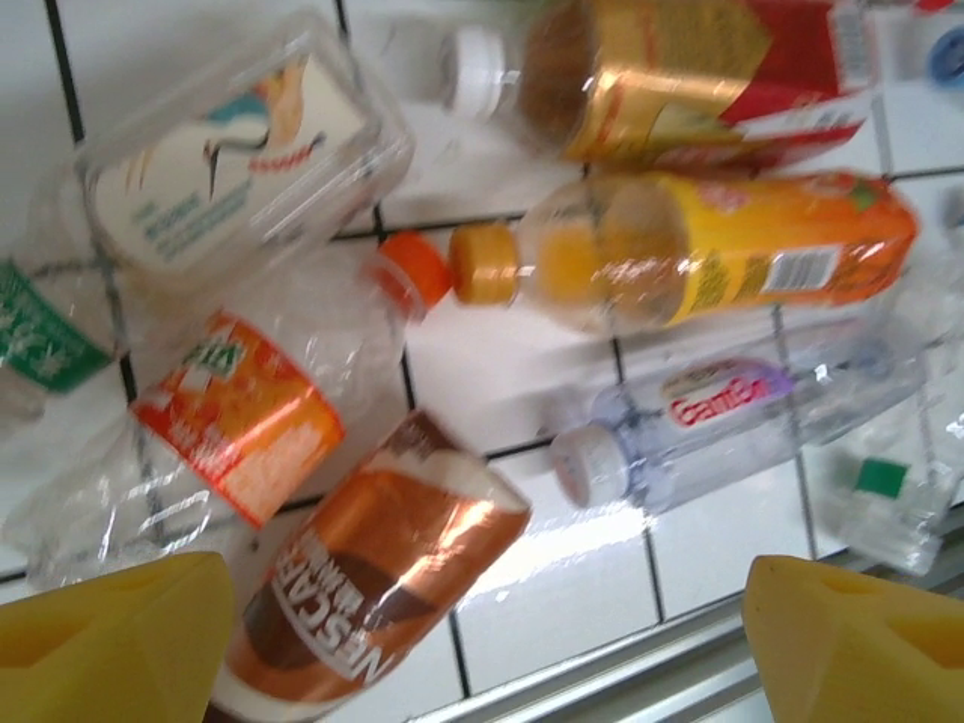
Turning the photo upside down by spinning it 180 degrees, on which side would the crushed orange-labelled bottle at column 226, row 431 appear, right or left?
right
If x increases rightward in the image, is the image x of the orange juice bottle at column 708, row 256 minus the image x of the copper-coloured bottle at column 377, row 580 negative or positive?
positive
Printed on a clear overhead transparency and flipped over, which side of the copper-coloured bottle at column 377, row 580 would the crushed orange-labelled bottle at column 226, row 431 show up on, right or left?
right
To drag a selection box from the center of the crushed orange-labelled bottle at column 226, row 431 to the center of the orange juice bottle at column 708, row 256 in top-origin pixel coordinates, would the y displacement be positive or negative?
negative
